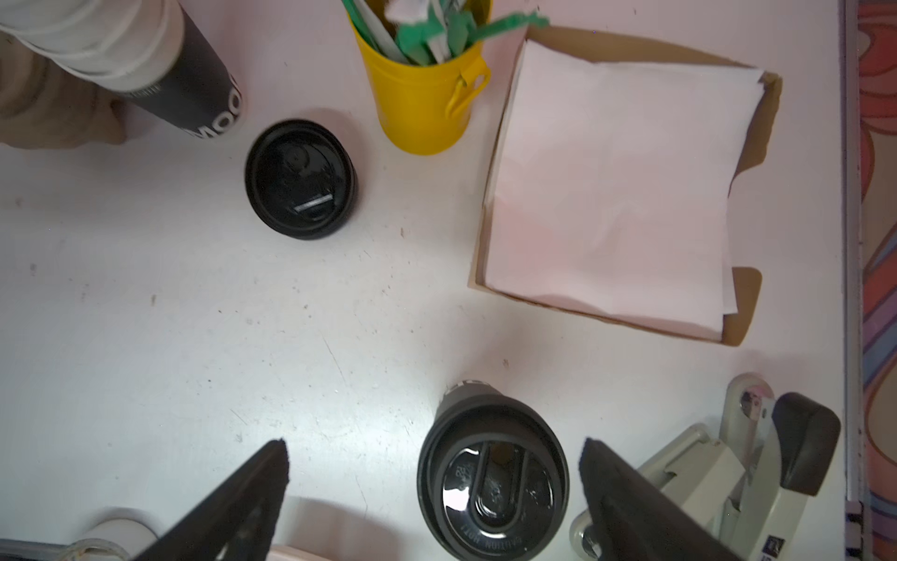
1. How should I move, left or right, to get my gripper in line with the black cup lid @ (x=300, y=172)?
Left.
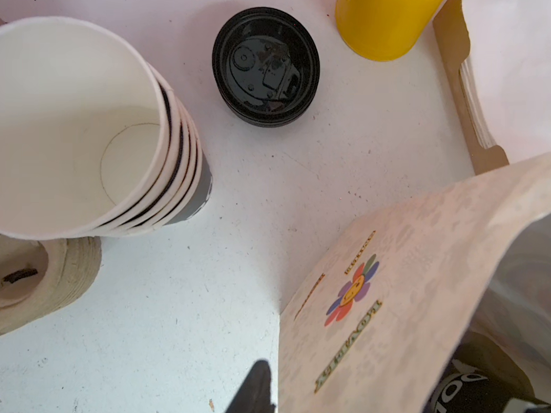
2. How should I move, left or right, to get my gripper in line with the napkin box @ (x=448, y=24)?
Right.
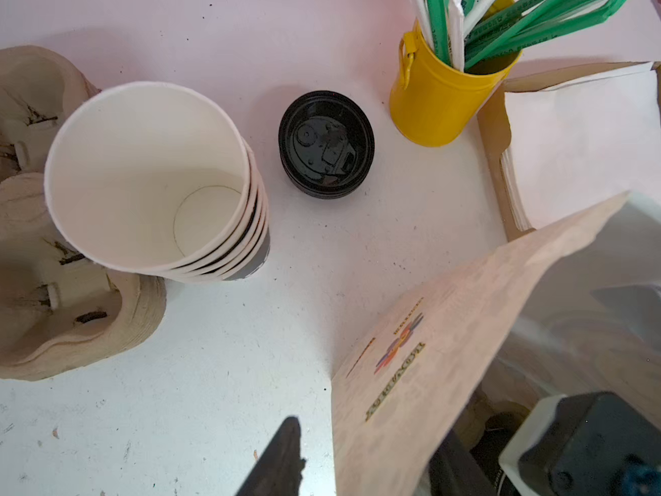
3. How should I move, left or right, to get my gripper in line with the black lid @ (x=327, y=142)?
Left.
